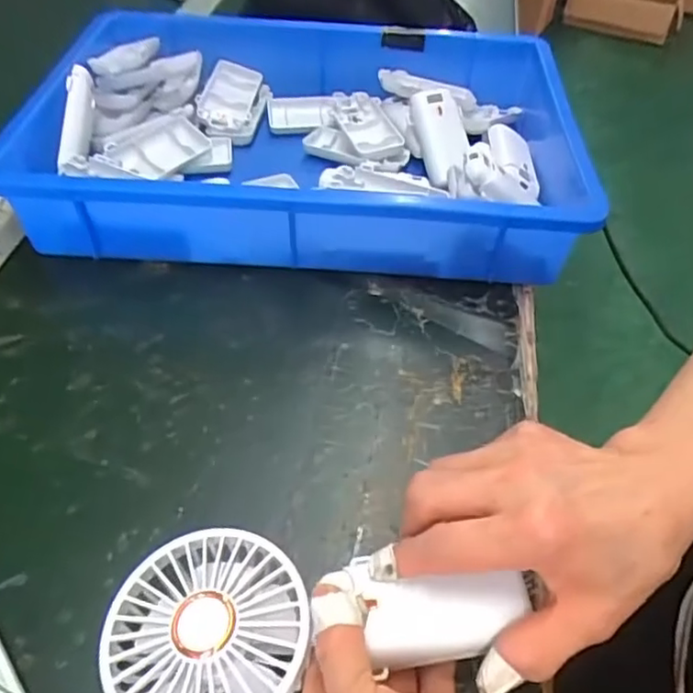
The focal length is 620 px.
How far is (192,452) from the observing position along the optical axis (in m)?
0.374

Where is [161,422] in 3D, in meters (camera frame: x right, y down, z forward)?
(-0.115, 0.047, 0.388)

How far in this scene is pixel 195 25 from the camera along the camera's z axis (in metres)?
0.628

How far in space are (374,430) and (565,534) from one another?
0.168m

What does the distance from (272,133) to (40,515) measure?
402mm

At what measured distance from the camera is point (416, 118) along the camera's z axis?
560 millimetres

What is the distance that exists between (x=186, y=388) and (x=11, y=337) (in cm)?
13.5

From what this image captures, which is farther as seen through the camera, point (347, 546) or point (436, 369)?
point (436, 369)

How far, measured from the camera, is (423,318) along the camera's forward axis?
17.64 inches

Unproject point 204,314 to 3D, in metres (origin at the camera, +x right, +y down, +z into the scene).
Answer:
(-0.103, -0.023, 0.450)

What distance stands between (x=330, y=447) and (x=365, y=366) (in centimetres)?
6.7

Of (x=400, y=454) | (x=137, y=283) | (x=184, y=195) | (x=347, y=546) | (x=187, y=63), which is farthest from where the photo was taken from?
(x=187, y=63)

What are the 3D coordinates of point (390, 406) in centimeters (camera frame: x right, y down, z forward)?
(2.9, 3.8, 39.9)

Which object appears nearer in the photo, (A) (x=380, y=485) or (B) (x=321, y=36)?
(A) (x=380, y=485)

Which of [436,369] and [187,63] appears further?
[187,63]

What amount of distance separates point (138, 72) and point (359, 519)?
453 millimetres

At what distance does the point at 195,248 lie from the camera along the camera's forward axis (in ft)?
1.522

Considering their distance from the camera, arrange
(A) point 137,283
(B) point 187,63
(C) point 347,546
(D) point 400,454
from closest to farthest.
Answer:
(C) point 347,546
(D) point 400,454
(A) point 137,283
(B) point 187,63

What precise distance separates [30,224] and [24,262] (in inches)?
1.57

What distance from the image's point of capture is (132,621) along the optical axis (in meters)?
0.270

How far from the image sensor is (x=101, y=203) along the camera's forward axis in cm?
42.8

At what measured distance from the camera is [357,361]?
0.422 m

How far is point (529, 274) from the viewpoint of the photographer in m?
0.467
